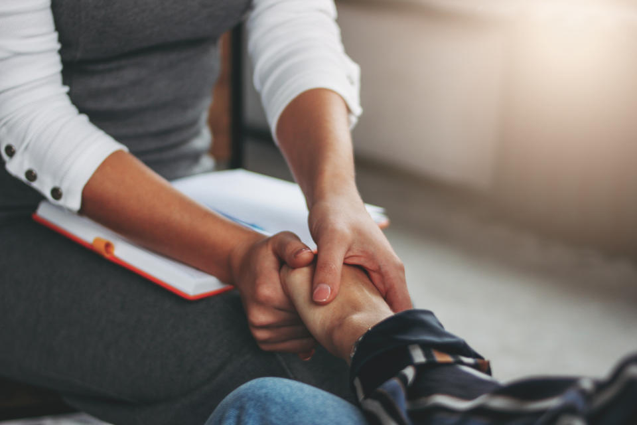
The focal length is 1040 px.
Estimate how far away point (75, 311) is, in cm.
79.4
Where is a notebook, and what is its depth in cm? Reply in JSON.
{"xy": [211, 193], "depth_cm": 93.6}
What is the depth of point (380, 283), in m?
0.778
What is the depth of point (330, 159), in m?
0.866
